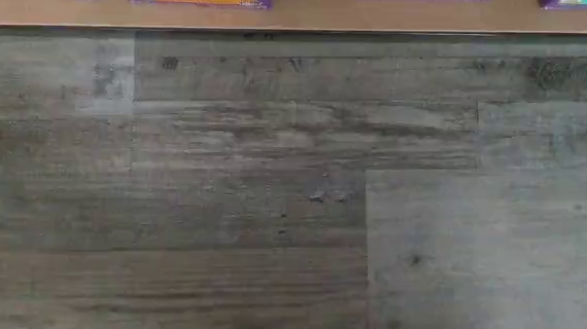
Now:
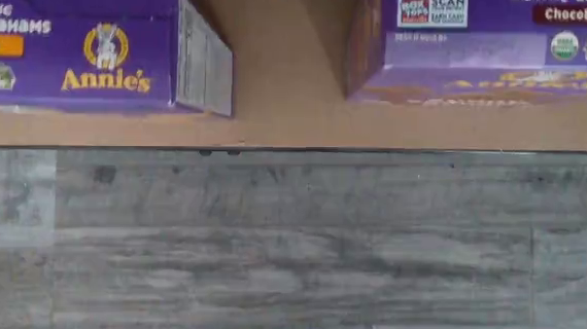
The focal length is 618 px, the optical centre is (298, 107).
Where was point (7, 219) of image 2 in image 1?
[98, 95]
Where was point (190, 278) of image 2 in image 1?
[232, 137]
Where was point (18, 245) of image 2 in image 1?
[105, 113]
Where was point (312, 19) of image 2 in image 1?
out of view
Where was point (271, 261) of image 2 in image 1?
[292, 125]
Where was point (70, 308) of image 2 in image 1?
[145, 159]
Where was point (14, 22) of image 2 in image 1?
out of view
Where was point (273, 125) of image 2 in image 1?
[298, 14]
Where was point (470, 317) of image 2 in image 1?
[435, 163]
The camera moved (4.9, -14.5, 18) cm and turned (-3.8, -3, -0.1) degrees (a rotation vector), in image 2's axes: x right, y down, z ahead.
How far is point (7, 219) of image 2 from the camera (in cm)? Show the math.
Same point in image 1: (98, 95)
Lens distortion: small
Without the rotation = (98, 95) rotated by (3.8, 3, 0.1) degrees = (133, 54)
Shift in y = 54 - 219 = -165 px
Pixels from centre = 54 - 107 = -53 px
Depth = (focal length * move down - pixels from centre * move ahead) / shift = (618 * (-14.5) - (-53) * 18) / (-165) = (-8961 - (-954)) / (-165) = -8007 / (-165) = 48.5 cm
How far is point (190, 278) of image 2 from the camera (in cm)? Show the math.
Same point in image 1: (232, 137)
Lens distortion: small
Without the rotation = (232, 137) rotated by (3.8, 3, 0.1) degrees = (265, 96)
Shift in y = 96 - 278 = -182 px
Pixels from centre = 96 - 107 = -11 px
Depth = (focal length * move down - pixels from centre * move ahead) / shift = (618 * (-14.5) - (-11) * 18) / (-182) = (-8961 - (-198)) / (-182) = -8763 / (-182) = 48.1 cm
